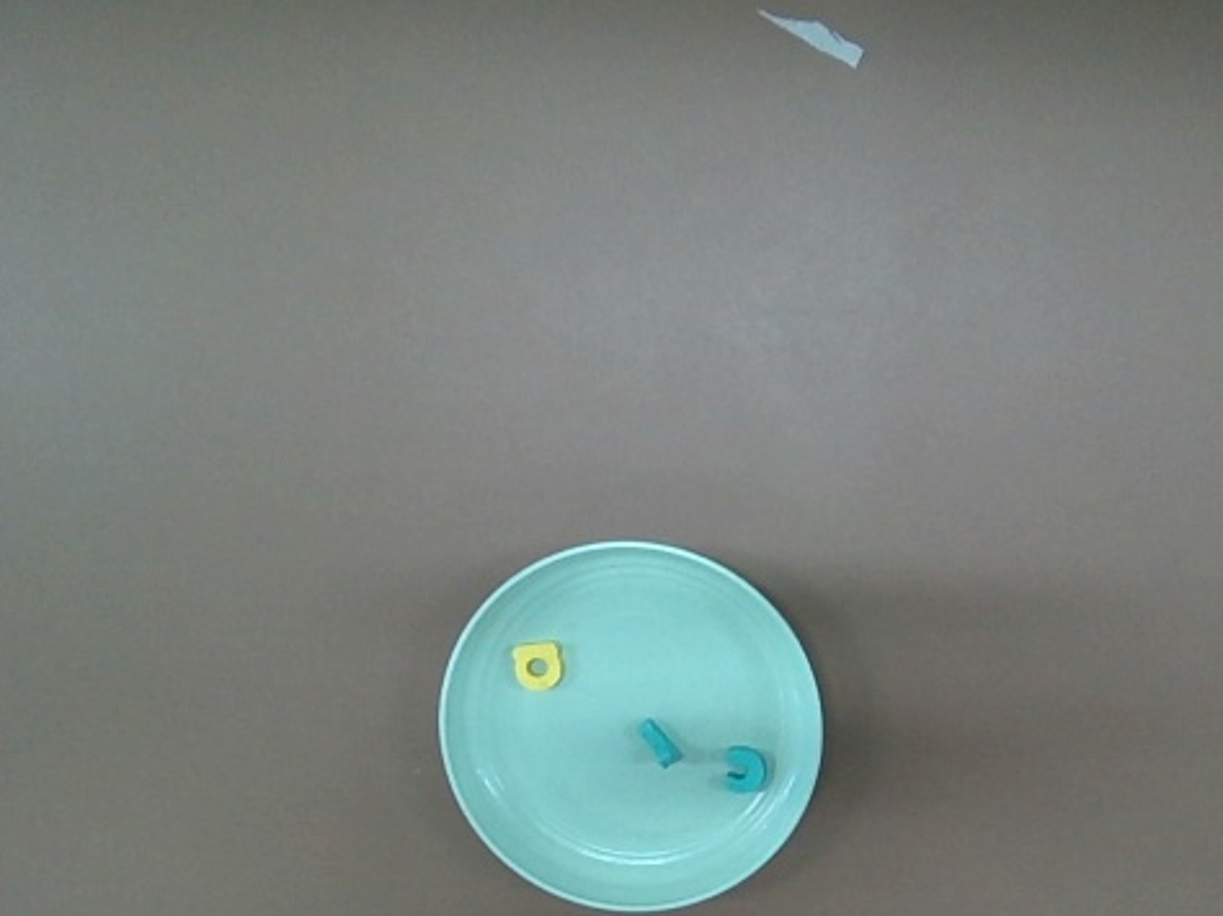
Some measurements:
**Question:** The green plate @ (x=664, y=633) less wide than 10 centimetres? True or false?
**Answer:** False.

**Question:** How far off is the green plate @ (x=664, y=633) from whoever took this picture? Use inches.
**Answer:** 20.7

